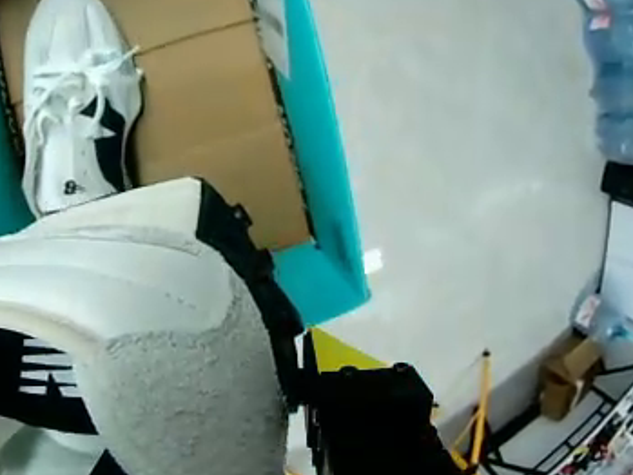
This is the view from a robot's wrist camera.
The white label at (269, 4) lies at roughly 27.3 cm from the camera.
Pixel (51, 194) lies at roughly 23.8 cm from the camera.
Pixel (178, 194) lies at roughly 11.2 cm from the camera.
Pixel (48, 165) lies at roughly 23.6 cm from the camera.
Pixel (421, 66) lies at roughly 126.3 cm from the camera.
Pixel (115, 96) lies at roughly 27.6 cm from the camera.
